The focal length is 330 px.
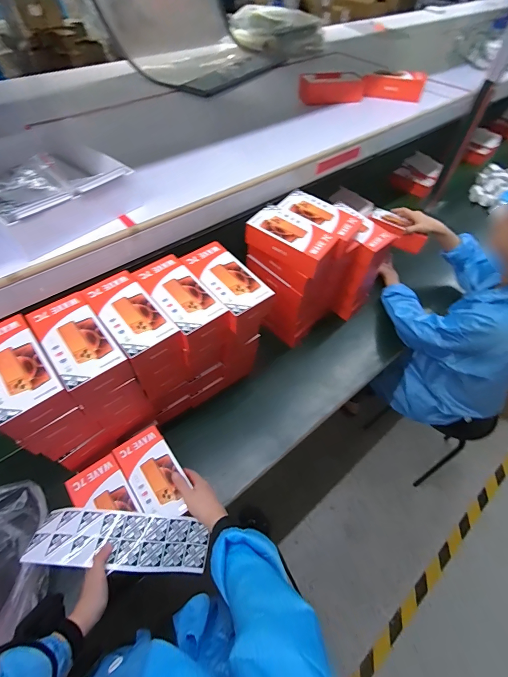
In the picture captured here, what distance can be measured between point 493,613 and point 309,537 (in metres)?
0.64

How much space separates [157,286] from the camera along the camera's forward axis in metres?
0.61

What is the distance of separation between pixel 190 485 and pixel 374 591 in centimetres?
107.5

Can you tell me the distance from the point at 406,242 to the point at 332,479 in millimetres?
1005

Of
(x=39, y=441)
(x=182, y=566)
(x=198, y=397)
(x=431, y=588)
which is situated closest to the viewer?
(x=39, y=441)

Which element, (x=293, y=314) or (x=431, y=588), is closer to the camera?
(x=293, y=314)

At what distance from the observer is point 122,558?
0.55 metres

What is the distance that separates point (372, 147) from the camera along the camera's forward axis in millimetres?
943

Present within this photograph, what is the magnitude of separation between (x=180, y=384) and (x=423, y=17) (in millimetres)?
2602

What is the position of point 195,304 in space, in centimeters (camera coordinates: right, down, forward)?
(-10.3, -5.9, 59.2)

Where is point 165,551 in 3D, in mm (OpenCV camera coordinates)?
(-151, 364, 571)

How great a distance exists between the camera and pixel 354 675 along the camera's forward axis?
1050mm

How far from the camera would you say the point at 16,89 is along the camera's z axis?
39.10 inches

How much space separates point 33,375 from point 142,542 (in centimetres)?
33.0

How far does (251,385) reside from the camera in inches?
35.50

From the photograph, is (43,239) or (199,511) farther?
(199,511)

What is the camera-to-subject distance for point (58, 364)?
0.51 meters

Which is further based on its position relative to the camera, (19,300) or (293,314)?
(293,314)

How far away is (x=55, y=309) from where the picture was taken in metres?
0.57

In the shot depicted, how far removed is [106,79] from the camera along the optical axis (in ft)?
3.53

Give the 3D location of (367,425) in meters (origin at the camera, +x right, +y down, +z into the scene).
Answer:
(0.552, 0.422, 1.633)

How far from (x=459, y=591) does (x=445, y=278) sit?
1.08 meters

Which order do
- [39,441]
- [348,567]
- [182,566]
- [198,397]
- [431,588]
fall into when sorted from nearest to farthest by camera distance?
[39,441], [182,566], [198,397], [431,588], [348,567]
